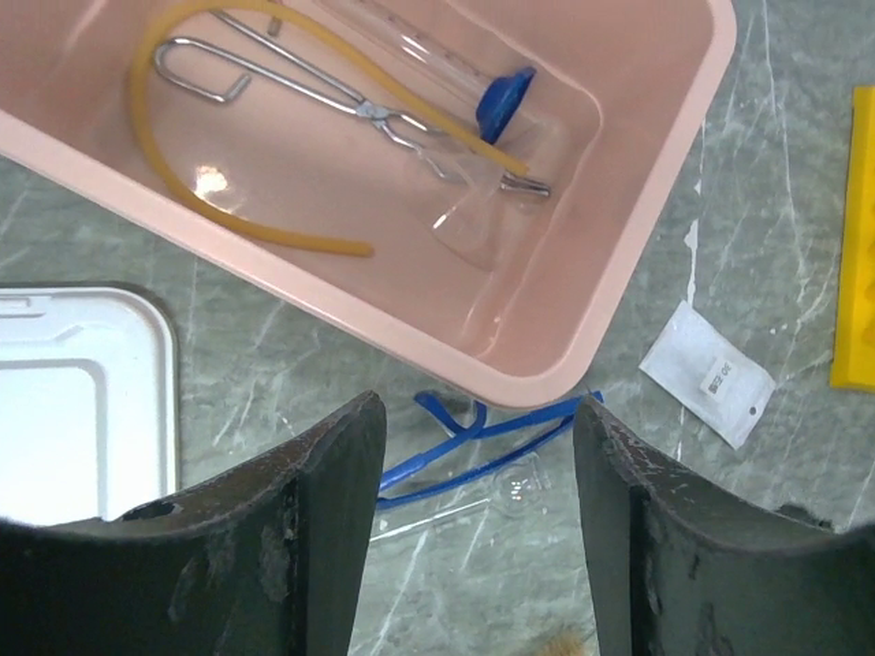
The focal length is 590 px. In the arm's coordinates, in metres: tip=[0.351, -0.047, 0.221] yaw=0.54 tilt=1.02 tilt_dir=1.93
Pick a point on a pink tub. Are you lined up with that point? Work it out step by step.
Pink tub: pixel (637, 246)
Spot straight below the gripper: (395, 395)
Gap right in the picture ≈ 0.081 m
Gap up in the picture ≈ 0.062 m
Picture right, in the arm's axes = (cos(yaw), sin(yaw)) = (cos(0.54), sin(0.54)) = (0.858, 0.514)
Picture up, in the arm's axes = (-sin(yaw), cos(yaw)) = (-0.514, 0.858)
Move = gap right × picture right + gap up × picture up = 0.081 × (0.858, 0.514) + 0.062 × (-0.514, 0.858) = (0.038, 0.095) m
Goal = tip + move = (0.351, -0.047) + (0.038, 0.095) = (0.389, 0.048) m
Length of the move = √(0.038² + 0.095²) = 0.102 m
Lined up (within 0.02 m)? 0.102 ≥ 0.02, so no
